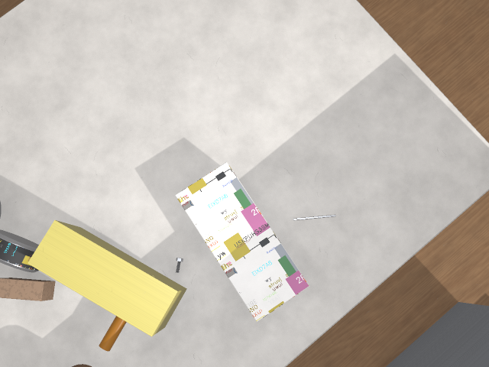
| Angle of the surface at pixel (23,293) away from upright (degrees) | 90 |
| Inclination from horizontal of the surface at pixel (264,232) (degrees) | 0 |
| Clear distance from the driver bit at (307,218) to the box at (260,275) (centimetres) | 4 |
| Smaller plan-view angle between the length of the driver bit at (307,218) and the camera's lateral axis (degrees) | 5 |
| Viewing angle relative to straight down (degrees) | 10 |
